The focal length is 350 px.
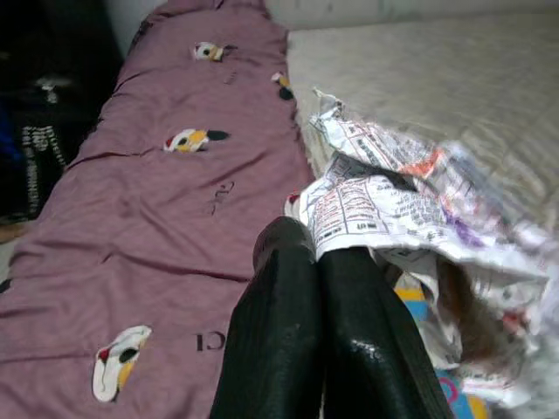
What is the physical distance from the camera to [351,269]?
0.226ft

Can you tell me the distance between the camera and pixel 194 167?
650 mm

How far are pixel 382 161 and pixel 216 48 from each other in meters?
1.056

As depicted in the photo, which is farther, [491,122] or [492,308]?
[491,122]

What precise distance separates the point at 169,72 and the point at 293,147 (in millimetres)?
496

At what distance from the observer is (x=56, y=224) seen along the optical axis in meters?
0.563

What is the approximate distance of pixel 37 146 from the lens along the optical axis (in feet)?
3.350

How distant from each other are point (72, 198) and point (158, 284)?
284mm

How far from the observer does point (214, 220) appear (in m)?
0.546

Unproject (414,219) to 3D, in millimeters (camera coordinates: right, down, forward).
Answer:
(38, 3, 99)

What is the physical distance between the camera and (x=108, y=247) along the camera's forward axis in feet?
1.674

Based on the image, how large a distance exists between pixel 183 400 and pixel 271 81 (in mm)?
735

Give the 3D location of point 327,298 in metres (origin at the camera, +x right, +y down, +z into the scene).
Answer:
(0.009, 0.017, 0.066)

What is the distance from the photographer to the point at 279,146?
67.6 centimetres

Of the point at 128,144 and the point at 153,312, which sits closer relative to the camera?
the point at 153,312

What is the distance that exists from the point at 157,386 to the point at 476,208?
32.2 centimetres

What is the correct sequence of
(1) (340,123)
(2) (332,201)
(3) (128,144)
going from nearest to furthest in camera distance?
(2) (332,201), (1) (340,123), (3) (128,144)

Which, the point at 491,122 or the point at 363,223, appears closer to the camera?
the point at 363,223

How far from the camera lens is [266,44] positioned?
1.045m

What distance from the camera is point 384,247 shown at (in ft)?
0.271

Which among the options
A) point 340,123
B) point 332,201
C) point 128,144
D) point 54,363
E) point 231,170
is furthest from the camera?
point 128,144

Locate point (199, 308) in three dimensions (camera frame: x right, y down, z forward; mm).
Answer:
(-92, 117, 410)

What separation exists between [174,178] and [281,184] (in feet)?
0.636
